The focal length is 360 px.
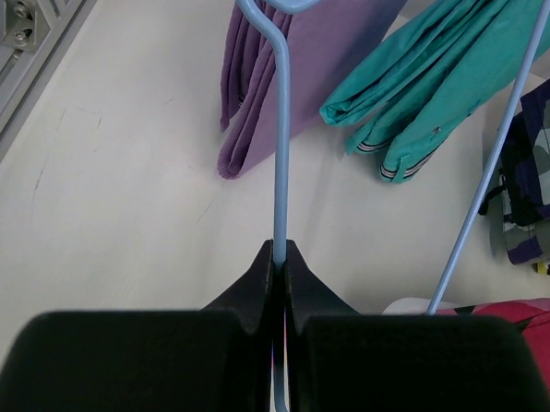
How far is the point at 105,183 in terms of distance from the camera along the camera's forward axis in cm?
41.1

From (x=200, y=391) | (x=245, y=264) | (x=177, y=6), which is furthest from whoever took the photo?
(x=177, y=6)

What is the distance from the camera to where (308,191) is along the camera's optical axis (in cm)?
45.9

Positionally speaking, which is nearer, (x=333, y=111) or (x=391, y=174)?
(x=333, y=111)

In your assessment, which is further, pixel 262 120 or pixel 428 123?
pixel 428 123

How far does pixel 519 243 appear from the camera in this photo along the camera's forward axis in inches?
17.00

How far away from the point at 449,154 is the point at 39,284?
54.4 cm

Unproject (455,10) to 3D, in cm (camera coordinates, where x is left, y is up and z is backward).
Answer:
(-13.6, 14.8, -26.7)

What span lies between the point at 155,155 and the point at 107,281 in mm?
154

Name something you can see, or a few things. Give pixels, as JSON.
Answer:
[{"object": "empty light blue hanger", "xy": [282, 121]}]

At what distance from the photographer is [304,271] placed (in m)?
0.109

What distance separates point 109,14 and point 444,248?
0.550m

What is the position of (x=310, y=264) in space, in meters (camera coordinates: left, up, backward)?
(-0.042, -0.069, -0.426)

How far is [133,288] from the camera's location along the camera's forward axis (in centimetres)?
37.9

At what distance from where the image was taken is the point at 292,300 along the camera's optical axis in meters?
0.087

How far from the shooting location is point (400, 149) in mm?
402

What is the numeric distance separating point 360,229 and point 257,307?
0.389 metres

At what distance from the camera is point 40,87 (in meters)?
0.426
